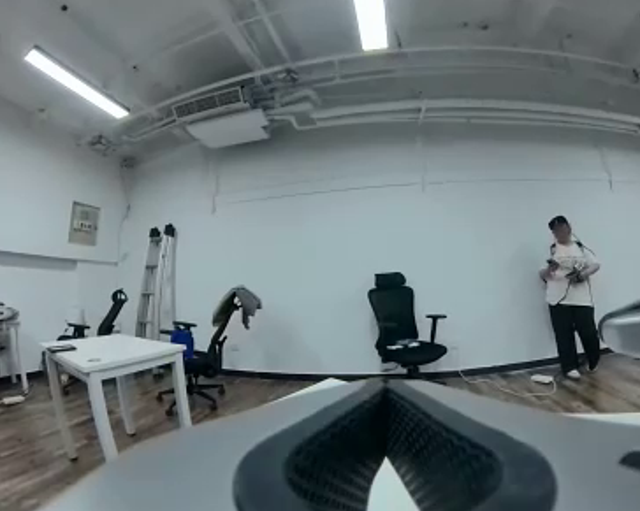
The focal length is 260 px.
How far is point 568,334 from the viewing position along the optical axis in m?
1.81

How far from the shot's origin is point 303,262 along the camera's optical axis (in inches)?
120.35

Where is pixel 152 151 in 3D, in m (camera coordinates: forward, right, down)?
(3.932, -2.731, -1.609)

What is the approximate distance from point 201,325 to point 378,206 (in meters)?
2.67

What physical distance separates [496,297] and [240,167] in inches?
138.70

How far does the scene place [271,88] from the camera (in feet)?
8.98

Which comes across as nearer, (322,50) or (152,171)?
(322,50)

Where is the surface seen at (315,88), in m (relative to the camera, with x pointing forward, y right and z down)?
(2.925, -0.123, -2.000)

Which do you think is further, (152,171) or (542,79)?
(152,171)

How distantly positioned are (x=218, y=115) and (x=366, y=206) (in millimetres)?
1967

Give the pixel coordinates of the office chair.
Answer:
(401,323)

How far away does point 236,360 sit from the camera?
317.5 cm

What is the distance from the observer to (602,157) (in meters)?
2.12

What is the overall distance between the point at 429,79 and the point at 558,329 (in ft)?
10.37

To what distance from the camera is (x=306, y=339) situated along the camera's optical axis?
294.8 centimetres

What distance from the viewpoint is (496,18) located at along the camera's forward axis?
1.86 meters

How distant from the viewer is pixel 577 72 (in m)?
1.82
